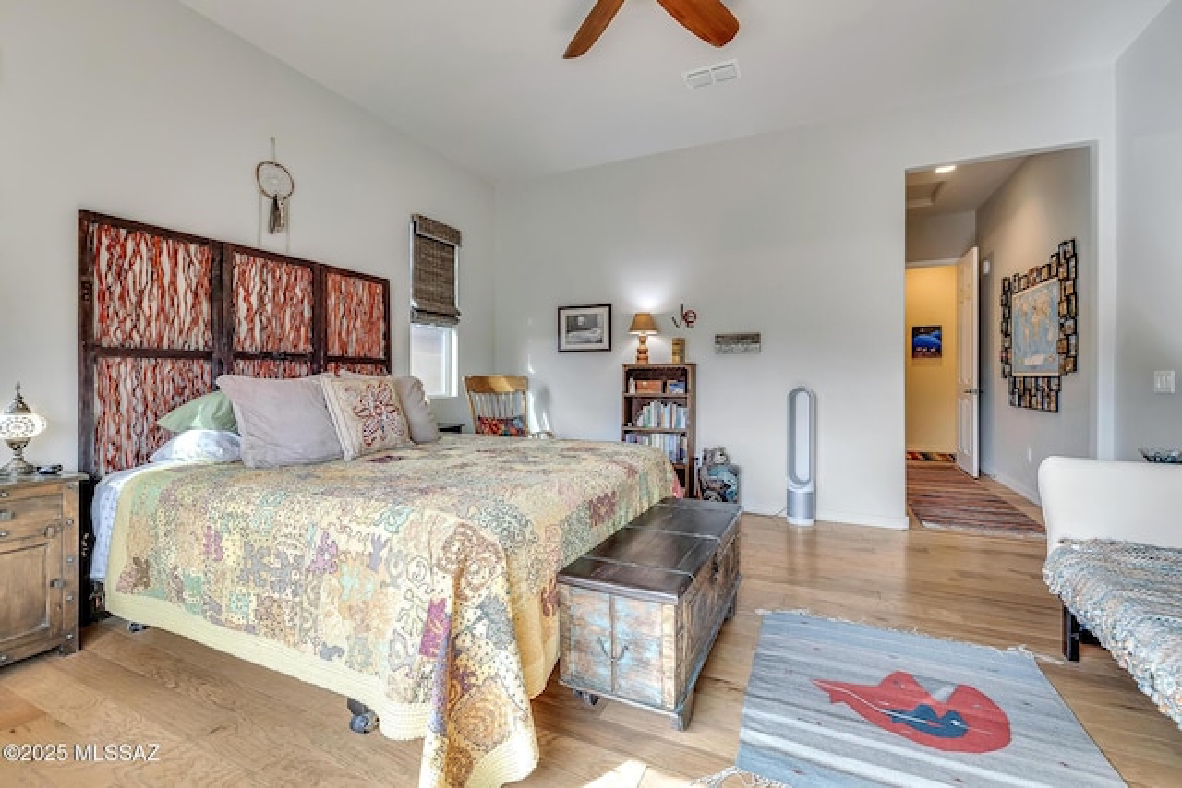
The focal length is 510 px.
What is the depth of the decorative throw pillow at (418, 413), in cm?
294.1
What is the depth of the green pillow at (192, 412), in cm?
234.8
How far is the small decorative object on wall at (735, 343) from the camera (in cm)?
405.9
